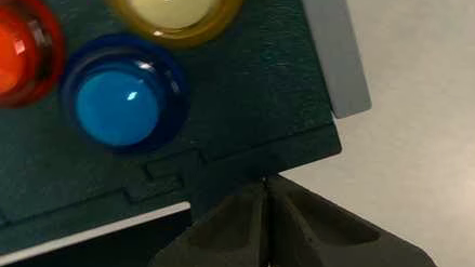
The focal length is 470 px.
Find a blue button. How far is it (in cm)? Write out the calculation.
Location: (117, 106)
Opposite edges: (76, 108), (159, 108)
Span in pixels = 159 - 76 = 83 px
Real span: about 1.8 cm
Distance = focal length * real span / span in pixels = 470 * 1.8 / 83 = 10.2 cm
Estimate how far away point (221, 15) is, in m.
0.10
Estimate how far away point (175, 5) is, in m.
0.09
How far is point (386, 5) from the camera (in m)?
0.21
